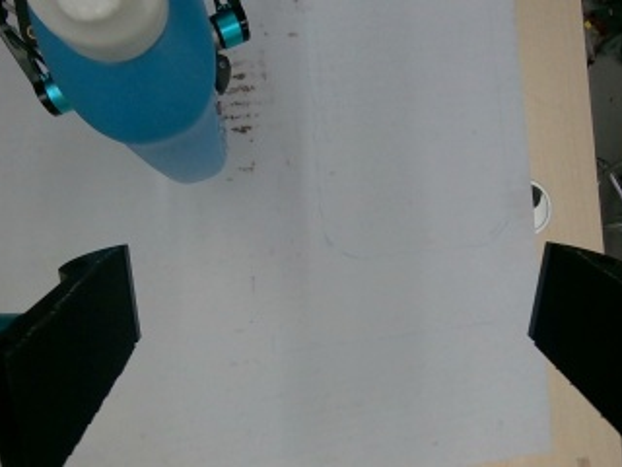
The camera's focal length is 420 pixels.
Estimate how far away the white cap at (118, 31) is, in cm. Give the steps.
Real size ≈ 2.7 cm
Opposite edges: (53, 31), (162, 31)
Size in pixels = 162 - 53 = 109 px
Depth = focal length · real size / size in pixels = 420 · 2.7 / 109 = 10.4 cm
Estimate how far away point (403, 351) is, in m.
0.36
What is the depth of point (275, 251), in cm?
35.6
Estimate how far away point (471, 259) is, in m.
0.38
